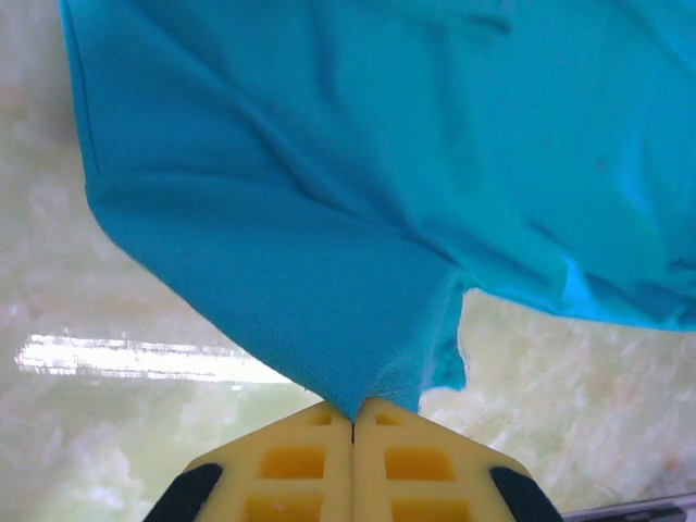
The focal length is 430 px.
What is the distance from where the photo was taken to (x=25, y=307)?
164 mm

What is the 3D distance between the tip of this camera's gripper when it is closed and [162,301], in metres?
0.123

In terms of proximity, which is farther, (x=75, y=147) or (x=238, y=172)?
(x=238, y=172)

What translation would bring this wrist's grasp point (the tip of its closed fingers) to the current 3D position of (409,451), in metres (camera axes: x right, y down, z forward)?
(0.009, 0.002, -0.024)

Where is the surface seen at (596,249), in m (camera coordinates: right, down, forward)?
(0.174, -0.008, 0.297)

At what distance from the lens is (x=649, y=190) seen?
0.308m

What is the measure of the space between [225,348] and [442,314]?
116 mm

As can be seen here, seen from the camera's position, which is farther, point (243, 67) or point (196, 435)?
point (196, 435)

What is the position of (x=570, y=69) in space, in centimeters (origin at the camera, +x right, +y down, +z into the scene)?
(13.4, -11.6, 25.5)

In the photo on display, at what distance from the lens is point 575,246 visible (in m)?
0.286

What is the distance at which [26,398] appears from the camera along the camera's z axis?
0.171 metres

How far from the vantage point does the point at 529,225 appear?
0.864ft

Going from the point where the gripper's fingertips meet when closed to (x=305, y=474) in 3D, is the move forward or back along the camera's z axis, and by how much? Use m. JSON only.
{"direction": "back", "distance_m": 0.023}

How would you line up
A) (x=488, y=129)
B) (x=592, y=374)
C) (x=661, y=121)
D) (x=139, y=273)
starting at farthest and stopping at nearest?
(x=592, y=374) → (x=661, y=121) → (x=488, y=129) → (x=139, y=273)

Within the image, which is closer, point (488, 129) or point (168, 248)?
point (168, 248)

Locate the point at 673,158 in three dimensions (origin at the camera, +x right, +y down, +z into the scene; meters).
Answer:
(0.243, -0.076, 0.315)

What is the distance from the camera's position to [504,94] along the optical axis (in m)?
0.239

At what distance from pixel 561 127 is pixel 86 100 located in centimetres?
25.4

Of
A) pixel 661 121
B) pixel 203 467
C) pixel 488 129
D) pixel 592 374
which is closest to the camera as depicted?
pixel 203 467

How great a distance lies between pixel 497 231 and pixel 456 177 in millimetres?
44

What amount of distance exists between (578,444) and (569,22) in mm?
324

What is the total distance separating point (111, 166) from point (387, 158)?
0.122 meters

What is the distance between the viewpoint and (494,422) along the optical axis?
0.998 feet

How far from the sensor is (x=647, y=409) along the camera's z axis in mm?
400

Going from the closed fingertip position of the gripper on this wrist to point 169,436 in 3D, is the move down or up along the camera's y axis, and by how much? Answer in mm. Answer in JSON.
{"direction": "down", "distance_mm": 53}

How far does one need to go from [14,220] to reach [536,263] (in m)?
0.266

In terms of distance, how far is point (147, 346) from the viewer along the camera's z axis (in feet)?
0.614
